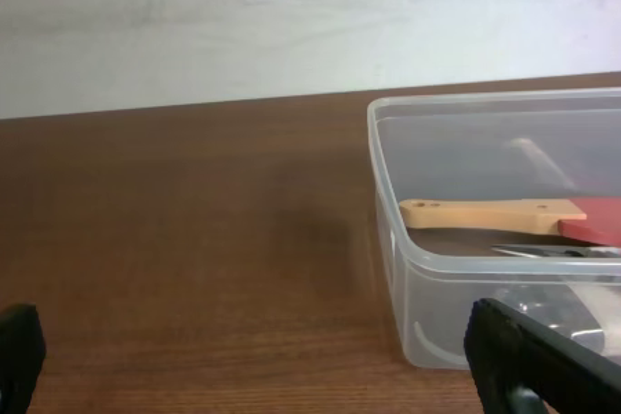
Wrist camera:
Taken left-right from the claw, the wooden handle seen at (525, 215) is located 20 centimeters right.
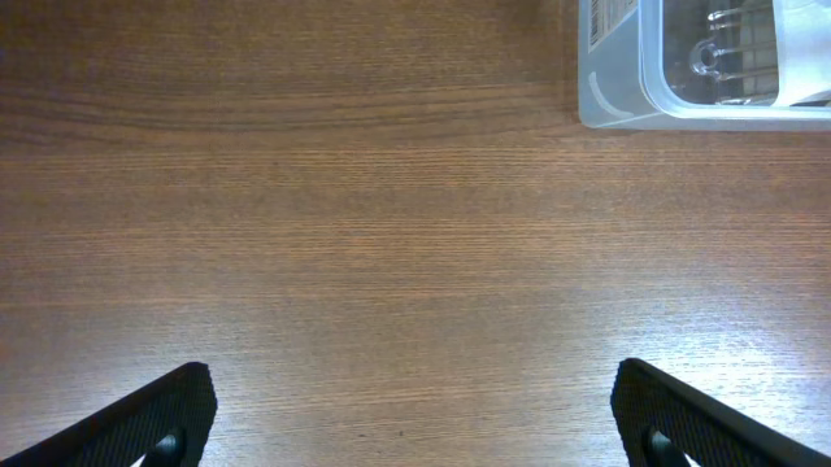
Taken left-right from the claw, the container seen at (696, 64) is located 18 centimeters right.
